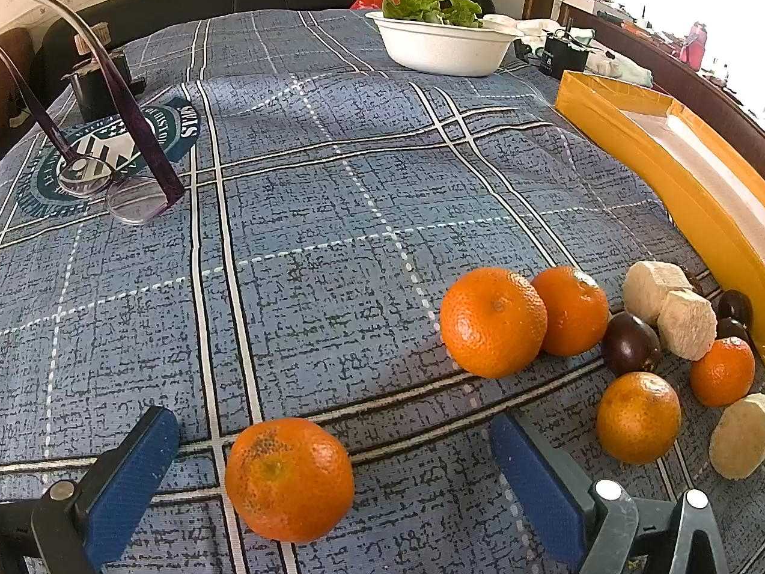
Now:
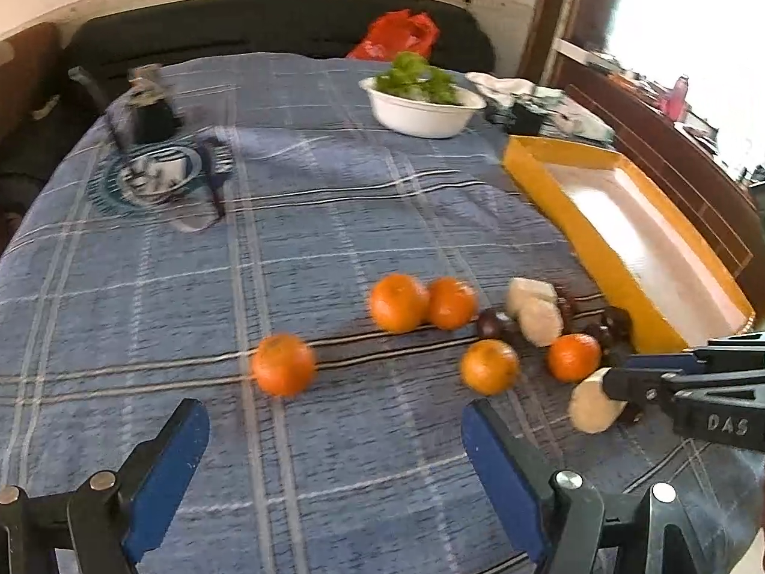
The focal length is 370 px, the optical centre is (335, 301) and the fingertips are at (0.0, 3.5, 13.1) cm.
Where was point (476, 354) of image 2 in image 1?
[627, 405]
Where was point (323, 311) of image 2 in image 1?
[352, 344]
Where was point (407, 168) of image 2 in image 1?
[447, 106]
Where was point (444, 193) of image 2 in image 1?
[505, 139]
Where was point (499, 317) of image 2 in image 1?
[641, 330]
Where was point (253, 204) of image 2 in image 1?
[228, 172]
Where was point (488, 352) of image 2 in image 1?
[646, 401]
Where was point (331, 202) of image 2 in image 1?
[344, 158]
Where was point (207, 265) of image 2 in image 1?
[153, 277]
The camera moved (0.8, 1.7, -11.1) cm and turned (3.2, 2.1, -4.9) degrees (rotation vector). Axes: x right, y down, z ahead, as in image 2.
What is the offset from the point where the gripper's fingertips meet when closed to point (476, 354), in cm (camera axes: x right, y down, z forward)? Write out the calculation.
Same point in image 1: (627, 405)
Lens distortion: too large to triangulate
Estimated depth ≈ 20.2 cm
Right of the camera ≈ 8.1 cm
Down from the camera ≈ 3.1 cm
From the fingertips = (right, down, depth) - fingertips = (8.1, 3.1, 20.2) - (0.0, 3.5, 13.1) = (8.1, -0.4, 7.1) cm
Between the fingers? no
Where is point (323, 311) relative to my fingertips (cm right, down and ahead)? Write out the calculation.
Same point in image 1: (352, 344)
Lens distortion: small
Without the rotation = (352, 344) rotated by (-3.2, -2.1, 4.9) degrees = (334, 366)
Disparity in y = 366 - 311 = 55 px
Pixels from centre = 366 - 301 = 65 px
Depth = (focal length * move down - pixels from centre * move ahead) / disparity = (370 * 1.7 - 65 * (-11.1)) / 55 = (629 - (-721.5)) / 55 = 1350.5 / 55 = 24.6 cm
Right of the camera = (x - centre x) * depth / focal length = (323 - 335) * 24.6 / 370 = -0.8 cm
Down from the camera = (y - centre y) * depth / focal length = (311 - 301) * 24.6 / 370 = 0.7 cm
From the fingertips = (right, down, depth) - fingertips = (-0.8, 0.7, 24.6) - (0.0, 3.5, 13.1) = (-0.8, -2.8, 11.5) cm
Between the fingers? no
